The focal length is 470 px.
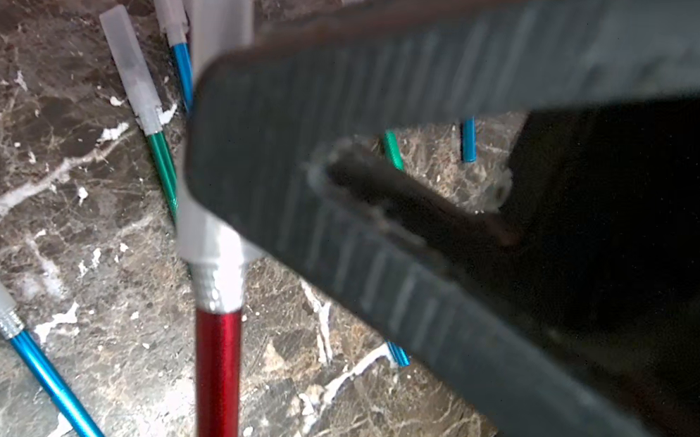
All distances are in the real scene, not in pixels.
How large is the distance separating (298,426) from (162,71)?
181 millimetres

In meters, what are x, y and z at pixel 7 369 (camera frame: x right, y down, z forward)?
(-0.127, 0.053, 0.148)

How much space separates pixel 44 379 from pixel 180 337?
0.063 metres

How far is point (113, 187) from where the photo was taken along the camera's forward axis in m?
0.185

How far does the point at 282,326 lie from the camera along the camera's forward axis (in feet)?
0.804

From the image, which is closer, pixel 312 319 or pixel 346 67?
pixel 346 67

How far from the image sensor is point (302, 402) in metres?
0.251

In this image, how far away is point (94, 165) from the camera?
179 mm

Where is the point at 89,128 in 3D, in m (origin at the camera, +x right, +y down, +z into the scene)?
(-0.107, -0.036, 0.179)

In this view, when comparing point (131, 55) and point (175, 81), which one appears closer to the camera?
point (131, 55)

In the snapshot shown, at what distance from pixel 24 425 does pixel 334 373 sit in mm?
164

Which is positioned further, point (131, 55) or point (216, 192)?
point (131, 55)

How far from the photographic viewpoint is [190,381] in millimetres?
204

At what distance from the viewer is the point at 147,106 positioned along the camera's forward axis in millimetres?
190

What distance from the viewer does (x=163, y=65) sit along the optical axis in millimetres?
207

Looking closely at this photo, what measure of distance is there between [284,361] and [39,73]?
6.71 inches

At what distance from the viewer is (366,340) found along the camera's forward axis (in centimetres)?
28.9

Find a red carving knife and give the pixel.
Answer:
(218,393)
